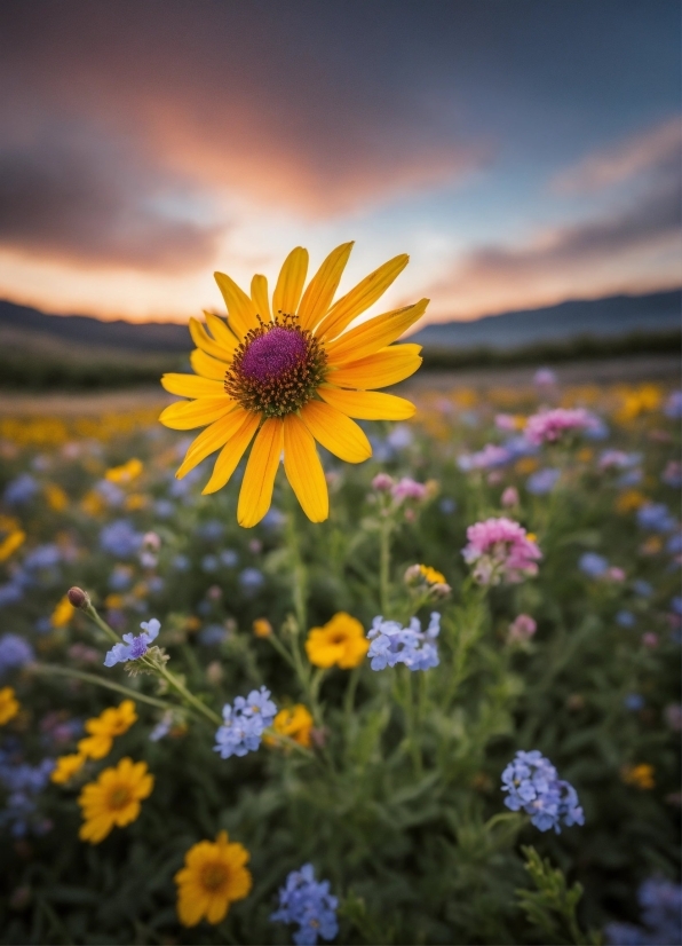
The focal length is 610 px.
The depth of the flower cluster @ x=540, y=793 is 12.9 centimeters.
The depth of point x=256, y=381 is 13.2 centimeters.
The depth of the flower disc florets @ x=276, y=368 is 12.9 centimeters.
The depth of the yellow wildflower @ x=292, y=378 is 13.1 centimeters.
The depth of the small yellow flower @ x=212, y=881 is 17.0 centimeters.
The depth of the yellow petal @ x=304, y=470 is 12.6 centimeters.
